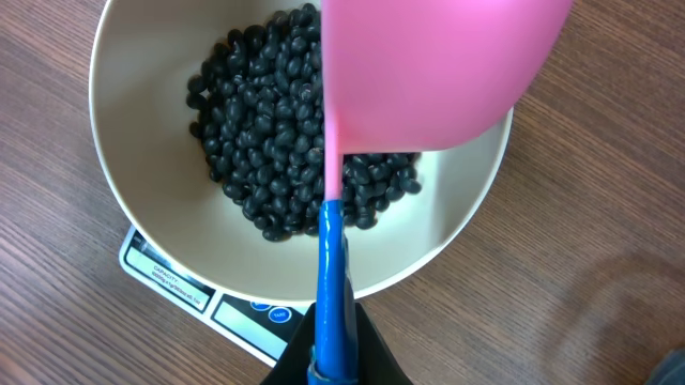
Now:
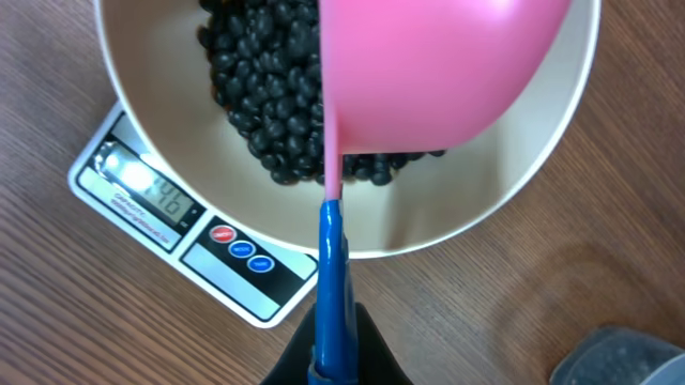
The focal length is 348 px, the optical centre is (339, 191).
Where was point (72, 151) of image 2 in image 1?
[122, 234]
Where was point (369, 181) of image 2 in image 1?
[355, 226]
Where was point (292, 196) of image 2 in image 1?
[287, 250]
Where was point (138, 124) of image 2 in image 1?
[131, 216]
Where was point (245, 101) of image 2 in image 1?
[234, 174]
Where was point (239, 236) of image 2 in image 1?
hidden
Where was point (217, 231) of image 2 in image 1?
hidden
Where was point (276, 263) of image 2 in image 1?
[293, 312]
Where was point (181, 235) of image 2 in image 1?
[209, 296]
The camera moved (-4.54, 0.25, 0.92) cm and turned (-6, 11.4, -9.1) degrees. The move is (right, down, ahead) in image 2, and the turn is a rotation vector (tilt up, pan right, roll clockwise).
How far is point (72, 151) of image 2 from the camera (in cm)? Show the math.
Match in image 1: (122, 234)
Lens distortion: small
Without the rotation = (122, 234) rotated by (6, -11.4, 9.1) degrees = (10, 155)
Shift in x = 10 - 72 = -62 px
Pixels from centre = 10 - 339 = -329 px
Depth = (focal length * move right - pixels from centre * move ahead) / shift = (348 * (-4.54) - (-329) * 0.92) / (-62) = (-1579.92 - (-302.68)) / (-62) = -1277.24 / (-62) = 20.6 cm
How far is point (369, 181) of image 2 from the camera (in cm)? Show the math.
Match in image 1: (355, 226)
Lens distortion: small
Without the rotation = (355, 226) rotated by (6, -11.4, 9.1) degrees = (283, 186)
Shift in x = 283 - 369 = -86 px
Pixels from centre = 283 - 339 = -56 px
Depth = (focal length * move right - pixels from centre * move ahead) / shift = (348 * (-4.54) - (-56) * 0.92) / (-86) = (-1579.92 - (-51.52)) / (-86) = -1528.4 / (-86) = 17.8 cm
